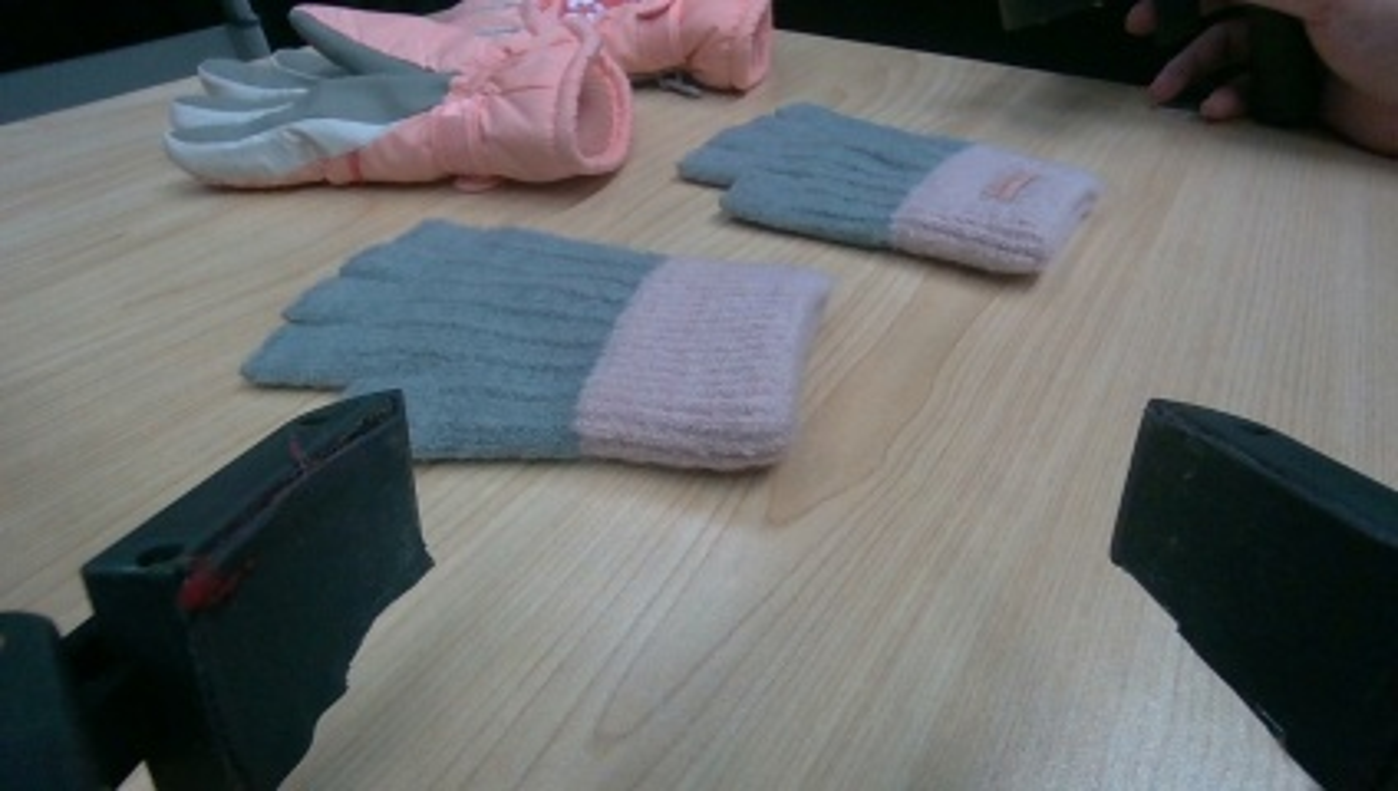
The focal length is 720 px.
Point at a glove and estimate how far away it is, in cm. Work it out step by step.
Position in the image: (832, 176)
Endpoints: (704, 146), (1074, 231)
Span in pixels = sqrt((1074 - 704)**2 + (231 - 146)**2) = 380 px
Real span ~ 15.0 cm
Distance = focal length * real span / span in pixels = 720 * 15.0 / 380 = 28.4 cm
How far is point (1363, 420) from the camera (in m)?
0.184
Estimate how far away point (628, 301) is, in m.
0.212
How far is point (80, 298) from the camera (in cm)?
24.3
